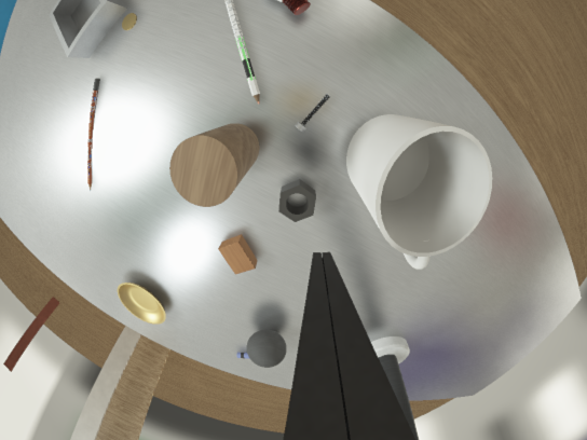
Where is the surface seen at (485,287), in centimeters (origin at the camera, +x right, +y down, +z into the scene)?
(30.8, 11.3, 29.0)

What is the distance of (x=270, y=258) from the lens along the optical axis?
0.865ft

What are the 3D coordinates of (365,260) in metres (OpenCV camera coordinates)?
(0.081, 0.047, 0.262)

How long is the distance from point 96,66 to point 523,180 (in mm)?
535

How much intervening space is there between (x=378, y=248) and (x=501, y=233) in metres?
0.192

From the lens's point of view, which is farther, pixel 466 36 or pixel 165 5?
pixel 466 36

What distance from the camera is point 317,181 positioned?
0.221 m

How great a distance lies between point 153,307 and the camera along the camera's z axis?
31.5cm

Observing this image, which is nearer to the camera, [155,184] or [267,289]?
[155,184]

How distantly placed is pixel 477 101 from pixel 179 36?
0.980 ft

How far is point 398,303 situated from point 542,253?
0.309m

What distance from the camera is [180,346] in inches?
14.60

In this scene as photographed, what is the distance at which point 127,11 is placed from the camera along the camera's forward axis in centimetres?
13.6

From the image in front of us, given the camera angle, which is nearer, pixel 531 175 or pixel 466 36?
pixel 531 175

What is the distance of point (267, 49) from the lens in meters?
0.166

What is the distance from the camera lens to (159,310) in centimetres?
31.5

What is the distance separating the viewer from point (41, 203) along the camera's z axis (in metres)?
0.242
